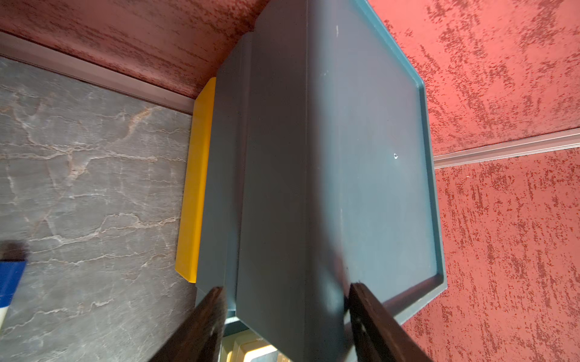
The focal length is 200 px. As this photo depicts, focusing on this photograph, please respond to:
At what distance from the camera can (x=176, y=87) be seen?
0.279 m

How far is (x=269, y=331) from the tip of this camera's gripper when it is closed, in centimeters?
2.0

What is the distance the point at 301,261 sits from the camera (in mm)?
89

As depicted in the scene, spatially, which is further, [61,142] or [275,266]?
[61,142]

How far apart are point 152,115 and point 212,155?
117 mm

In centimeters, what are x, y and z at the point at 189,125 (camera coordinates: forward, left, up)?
(27.3, 13.2, 6.7)

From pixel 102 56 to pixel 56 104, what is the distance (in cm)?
6.9

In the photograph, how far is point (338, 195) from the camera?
95 mm

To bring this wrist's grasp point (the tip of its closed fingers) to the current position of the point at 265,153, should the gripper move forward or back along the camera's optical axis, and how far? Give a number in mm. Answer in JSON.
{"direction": "forward", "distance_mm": 29}

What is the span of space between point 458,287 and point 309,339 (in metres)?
0.719

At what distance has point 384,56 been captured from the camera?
6.42 inches

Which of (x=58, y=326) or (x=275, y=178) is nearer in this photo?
(x=275, y=178)

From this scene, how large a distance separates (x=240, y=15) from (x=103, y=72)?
0.180m

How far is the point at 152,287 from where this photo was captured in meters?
0.226

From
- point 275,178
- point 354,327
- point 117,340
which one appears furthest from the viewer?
point 117,340

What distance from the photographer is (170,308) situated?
23.5 cm

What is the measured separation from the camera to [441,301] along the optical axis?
1.957ft

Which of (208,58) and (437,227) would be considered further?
(208,58)

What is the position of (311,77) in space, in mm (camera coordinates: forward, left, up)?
(103, -12, 48)

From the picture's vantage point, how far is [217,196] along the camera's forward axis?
17.1cm

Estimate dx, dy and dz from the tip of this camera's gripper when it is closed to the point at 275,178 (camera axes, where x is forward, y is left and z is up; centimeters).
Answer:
(1.7, 0.7, 5.1)

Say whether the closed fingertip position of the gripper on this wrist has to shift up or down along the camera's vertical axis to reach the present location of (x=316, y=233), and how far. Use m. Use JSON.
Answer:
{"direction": "up", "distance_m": 0.029}

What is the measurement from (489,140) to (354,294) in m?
0.639

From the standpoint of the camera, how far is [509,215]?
51.4 centimetres

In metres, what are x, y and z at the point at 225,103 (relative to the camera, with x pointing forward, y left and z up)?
(0.187, 0.057, 0.065)

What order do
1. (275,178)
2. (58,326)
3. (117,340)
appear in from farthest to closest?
1. (117,340)
2. (58,326)
3. (275,178)

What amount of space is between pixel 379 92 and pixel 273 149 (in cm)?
9.2
